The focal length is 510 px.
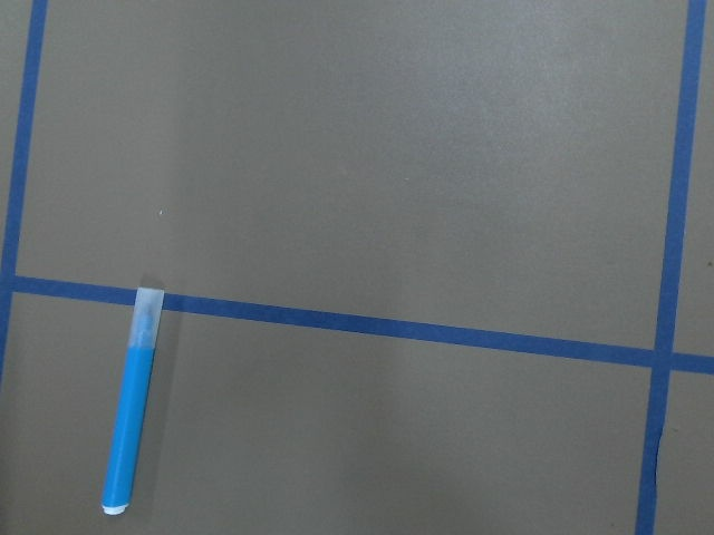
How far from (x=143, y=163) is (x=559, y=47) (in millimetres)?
258

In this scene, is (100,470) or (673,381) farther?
(100,470)

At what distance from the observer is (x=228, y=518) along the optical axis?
30.3 centimetres

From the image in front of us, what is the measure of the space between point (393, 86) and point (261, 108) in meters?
0.080

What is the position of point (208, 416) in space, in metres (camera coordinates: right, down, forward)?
(-0.089, 0.090, 0.307)

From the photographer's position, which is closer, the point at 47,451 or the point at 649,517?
the point at 649,517

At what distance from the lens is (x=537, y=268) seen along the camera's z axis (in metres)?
0.297

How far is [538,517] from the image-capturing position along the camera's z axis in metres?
0.291

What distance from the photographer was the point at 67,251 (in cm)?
31.6

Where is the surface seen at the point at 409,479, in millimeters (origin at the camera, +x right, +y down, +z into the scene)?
(30, 124, 297)

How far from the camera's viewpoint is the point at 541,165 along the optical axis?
0.980 ft

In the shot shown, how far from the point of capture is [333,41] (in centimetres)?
31.1

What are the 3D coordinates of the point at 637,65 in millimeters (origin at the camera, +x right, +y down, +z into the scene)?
(162, -116, 297)

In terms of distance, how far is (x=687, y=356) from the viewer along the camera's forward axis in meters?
0.289

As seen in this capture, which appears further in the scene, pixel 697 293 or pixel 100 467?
pixel 100 467

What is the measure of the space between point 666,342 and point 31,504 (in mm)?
387

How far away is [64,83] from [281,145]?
0.145 meters

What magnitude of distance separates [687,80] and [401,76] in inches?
6.48

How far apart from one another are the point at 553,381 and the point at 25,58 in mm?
380

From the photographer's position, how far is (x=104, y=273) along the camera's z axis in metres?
0.314

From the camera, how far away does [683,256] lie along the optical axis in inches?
11.46
